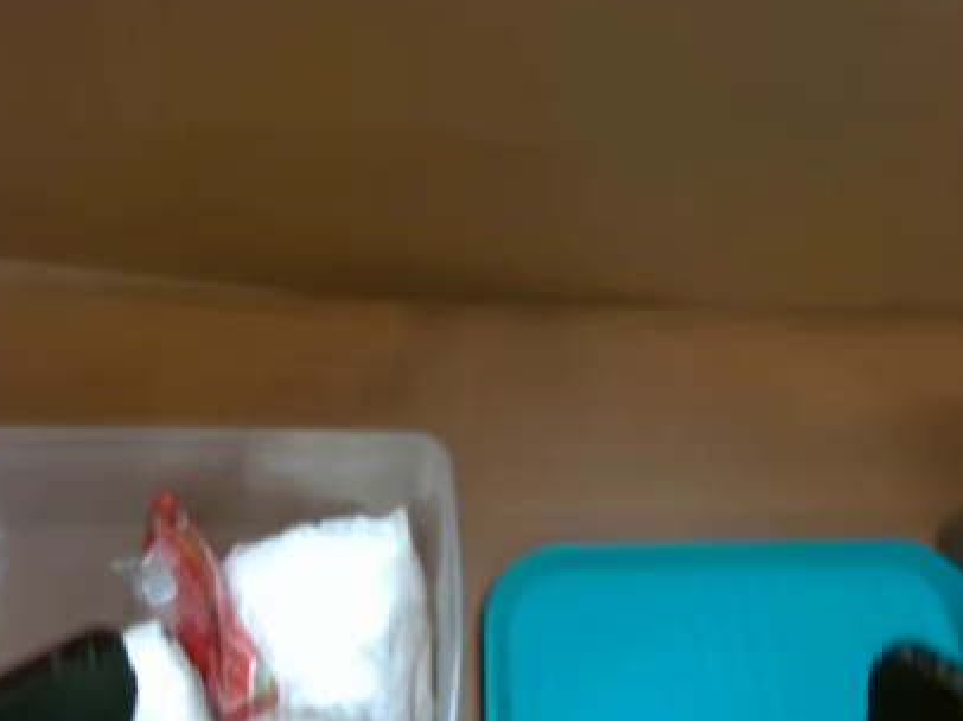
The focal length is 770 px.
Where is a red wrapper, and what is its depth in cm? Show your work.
Pixel: (183, 584)
Edges: (167, 626), (231, 594)
Size in pixels = √((231 - 167)² + (626 - 594)²) = 72 px
Actual size ≈ 3.8 cm
Depth = focal length · actual size / size in pixels = 770 · 3.8 / 72 = 40.6 cm
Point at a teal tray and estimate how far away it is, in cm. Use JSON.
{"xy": [679, 655], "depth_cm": 44.9}
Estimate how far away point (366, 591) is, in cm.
43.6
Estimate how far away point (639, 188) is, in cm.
46.4
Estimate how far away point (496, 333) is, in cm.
55.5
